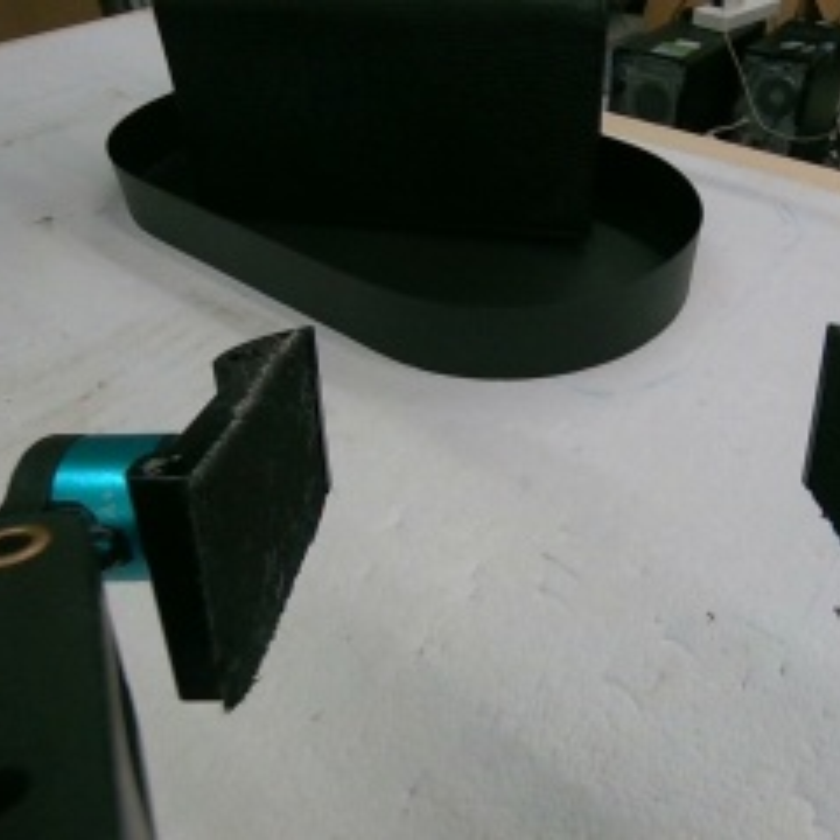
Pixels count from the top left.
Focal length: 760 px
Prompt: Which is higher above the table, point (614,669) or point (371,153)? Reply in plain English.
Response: Of point (614,669) and point (371,153), point (371,153) is higher.

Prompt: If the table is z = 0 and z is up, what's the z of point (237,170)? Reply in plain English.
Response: Relative to the table, the height of point (237,170) is 0.023 m.

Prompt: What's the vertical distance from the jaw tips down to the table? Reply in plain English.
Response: The fingertips are 0.086 m off the table.

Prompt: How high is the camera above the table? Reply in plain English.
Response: The lens's height over the table is 0.165 m.

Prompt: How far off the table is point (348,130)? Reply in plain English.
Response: Relative to the table, the height of point (348,130) is 0.044 m.

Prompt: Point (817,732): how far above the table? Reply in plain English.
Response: Relative to the table, the height of point (817,732) is 0.000 m.

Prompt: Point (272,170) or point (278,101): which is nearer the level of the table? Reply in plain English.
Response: Of point (272,170) and point (278,101), point (272,170) is lower.

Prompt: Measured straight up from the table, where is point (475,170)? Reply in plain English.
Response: Relative to the table, the height of point (475,170) is 0.031 m.

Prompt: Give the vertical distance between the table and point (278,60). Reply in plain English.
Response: Relative to the table, the height of point (278,60) is 0.070 m.

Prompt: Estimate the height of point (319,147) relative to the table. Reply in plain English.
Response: Point (319,147) is 0.036 m above the table.

